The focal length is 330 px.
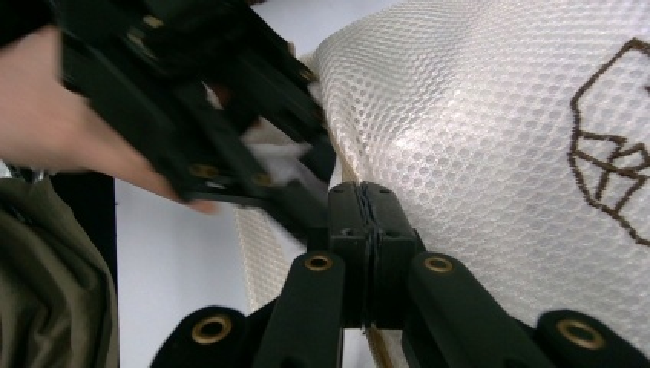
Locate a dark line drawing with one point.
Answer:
(609, 154)

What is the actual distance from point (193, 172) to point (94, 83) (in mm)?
45

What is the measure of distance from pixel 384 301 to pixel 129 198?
0.245m

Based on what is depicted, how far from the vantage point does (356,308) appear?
0.258ft

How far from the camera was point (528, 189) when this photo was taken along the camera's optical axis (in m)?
0.149

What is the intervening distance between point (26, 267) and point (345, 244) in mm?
378

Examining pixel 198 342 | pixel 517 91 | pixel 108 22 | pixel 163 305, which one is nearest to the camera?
pixel 198 342

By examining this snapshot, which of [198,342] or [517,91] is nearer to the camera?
[198,342]

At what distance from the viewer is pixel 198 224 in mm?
236

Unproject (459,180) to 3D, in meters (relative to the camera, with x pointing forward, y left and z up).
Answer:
(0.153, -0.062, 0.002)

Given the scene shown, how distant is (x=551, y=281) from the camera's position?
0.135 m

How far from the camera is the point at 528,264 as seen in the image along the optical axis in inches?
5.56

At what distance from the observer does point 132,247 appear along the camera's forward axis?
0.241 meters

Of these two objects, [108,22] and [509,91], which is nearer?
[108,22]

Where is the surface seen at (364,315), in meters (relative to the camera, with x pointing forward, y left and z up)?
(0.080, -0.010, -0.032)

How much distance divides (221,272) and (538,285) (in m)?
0.176

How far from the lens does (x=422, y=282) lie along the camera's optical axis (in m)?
0.066

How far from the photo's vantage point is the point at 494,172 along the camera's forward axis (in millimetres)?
153
